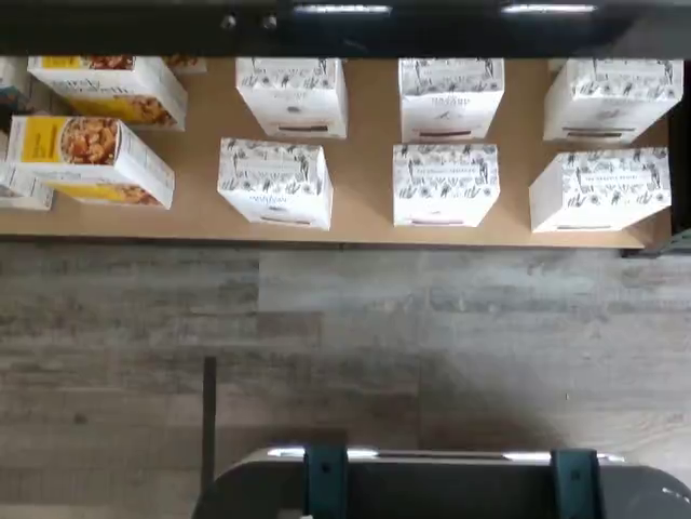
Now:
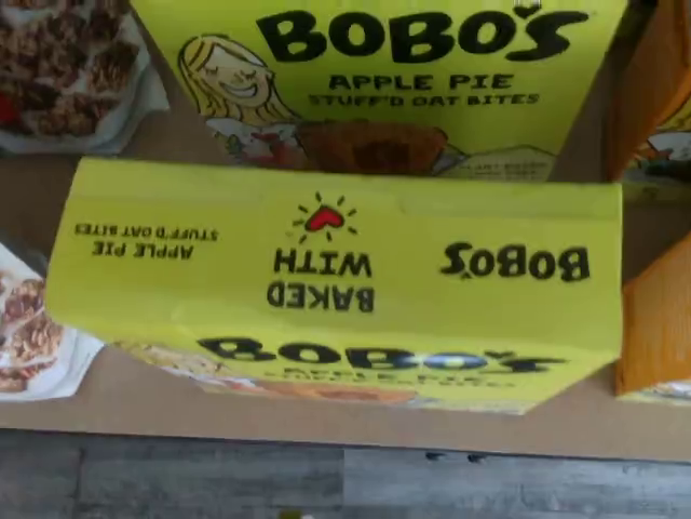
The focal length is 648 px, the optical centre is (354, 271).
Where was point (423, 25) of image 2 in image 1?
out of view
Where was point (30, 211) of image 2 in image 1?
out of view
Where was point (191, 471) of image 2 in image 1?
[108, 285]
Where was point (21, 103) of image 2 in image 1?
out of view
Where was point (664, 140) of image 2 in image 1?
out of view
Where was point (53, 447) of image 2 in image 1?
out of view
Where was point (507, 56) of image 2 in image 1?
out of view
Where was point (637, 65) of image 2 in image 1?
out of view
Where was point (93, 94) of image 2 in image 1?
out of view
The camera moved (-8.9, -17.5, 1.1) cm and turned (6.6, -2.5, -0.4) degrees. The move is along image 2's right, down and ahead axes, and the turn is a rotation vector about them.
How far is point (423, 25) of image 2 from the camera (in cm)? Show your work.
Match in image 1: out of view, so can't triangulate
Depth by eye ≈ 20.6 cm
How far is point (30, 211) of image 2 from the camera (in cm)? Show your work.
Match in image 1: out of view, so can't triangulate
Depth by eye ≈ 35.5 cm
